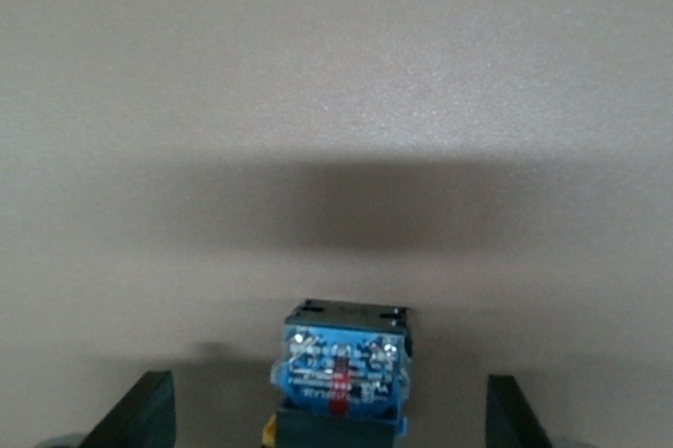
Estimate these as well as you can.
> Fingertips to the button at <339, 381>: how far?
About 0.02m.
